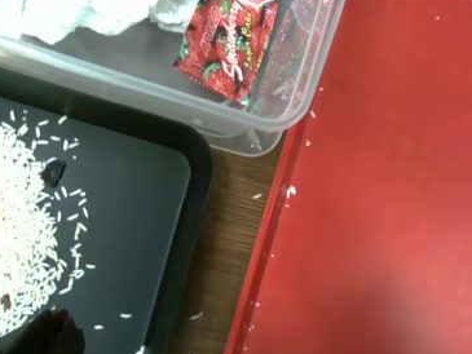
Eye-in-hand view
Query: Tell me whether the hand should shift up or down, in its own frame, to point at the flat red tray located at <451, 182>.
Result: Down.
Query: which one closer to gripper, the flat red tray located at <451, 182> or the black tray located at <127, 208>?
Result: The black tray.
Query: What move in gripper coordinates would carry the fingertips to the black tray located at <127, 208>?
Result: Left by 9.8 centimetres / down by 5.8 centimetres / forward by 15.9 centimetres.
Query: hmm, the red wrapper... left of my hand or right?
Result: Left.
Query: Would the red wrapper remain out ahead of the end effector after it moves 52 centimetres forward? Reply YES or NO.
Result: NO.
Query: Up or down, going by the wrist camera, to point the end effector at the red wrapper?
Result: Up.
